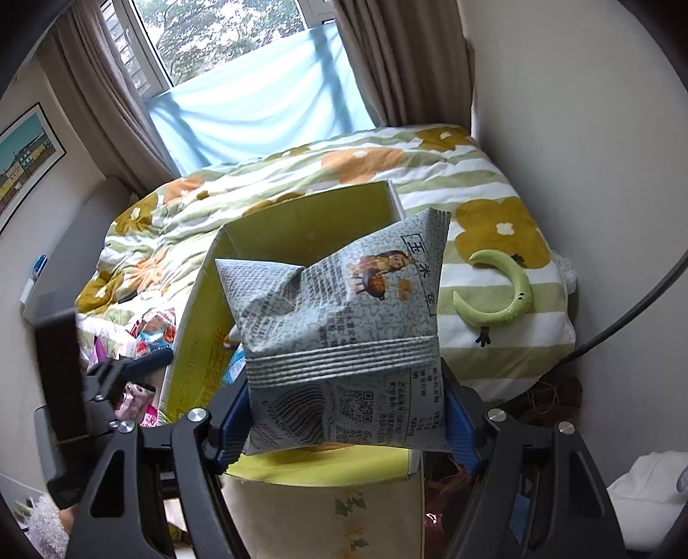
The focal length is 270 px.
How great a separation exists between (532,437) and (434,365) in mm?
44

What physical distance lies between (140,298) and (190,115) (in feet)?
3.72

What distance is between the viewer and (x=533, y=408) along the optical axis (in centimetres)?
51.6

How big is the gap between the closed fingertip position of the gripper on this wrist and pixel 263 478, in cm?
12.1

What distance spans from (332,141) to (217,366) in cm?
114.3

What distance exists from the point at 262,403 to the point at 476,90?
1.40m

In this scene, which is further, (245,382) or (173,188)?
(173,188)

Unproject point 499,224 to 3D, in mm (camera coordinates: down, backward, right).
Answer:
(-180, -599, 406)

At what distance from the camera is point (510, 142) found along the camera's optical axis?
75.4 cm

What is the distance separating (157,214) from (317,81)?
1.10m

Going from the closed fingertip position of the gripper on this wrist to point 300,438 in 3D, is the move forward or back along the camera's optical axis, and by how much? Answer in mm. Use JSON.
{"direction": "back", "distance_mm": 35}

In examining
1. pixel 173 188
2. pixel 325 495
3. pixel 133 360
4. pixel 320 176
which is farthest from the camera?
pixel 173 188

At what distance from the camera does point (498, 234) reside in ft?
1.91

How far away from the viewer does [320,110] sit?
1.22 metres

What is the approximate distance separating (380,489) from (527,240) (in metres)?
0.64

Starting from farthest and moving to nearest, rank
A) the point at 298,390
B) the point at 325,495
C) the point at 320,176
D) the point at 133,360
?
1. the point at 320,176
2. the point at 325,495
3. the point at 133,360
4. the point at 298,390

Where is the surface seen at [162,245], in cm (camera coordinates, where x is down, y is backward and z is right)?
(-22.5, -103.1, -87.9)

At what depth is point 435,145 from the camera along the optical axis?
0.88 meters

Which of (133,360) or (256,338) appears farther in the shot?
(133,360)

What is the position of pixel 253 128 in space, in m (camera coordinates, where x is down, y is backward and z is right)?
(-0.970, -1.276, -0.545)

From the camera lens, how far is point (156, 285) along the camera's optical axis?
888 mm

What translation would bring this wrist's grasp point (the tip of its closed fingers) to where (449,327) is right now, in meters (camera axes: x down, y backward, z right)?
(0.035, -0.382, 0.213)

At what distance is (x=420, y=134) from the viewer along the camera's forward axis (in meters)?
0.97

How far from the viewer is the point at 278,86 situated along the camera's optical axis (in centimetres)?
108.6

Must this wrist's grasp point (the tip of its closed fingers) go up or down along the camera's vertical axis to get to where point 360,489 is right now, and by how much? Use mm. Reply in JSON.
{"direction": "down", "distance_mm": 181}

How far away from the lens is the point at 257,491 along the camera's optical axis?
0.25 metres

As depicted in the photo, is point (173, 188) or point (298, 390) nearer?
point (298, 390)
